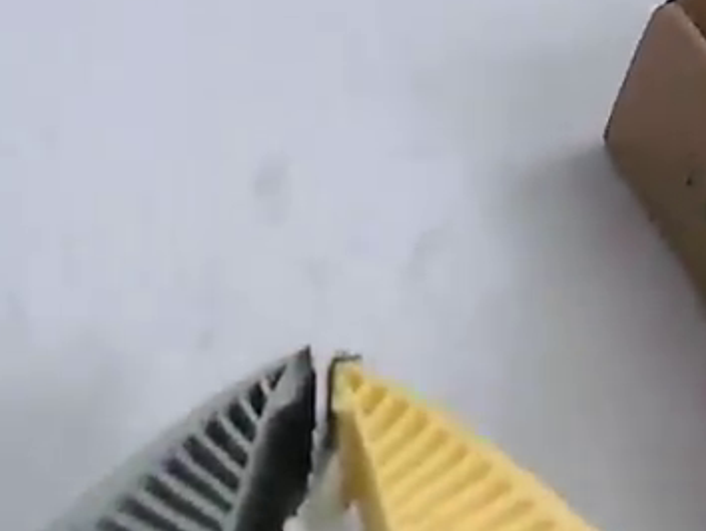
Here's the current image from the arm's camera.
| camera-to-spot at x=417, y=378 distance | 22.6 centimeters |
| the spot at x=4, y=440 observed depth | 20.8 centimeters |
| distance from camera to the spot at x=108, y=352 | 22.4 centimeters |
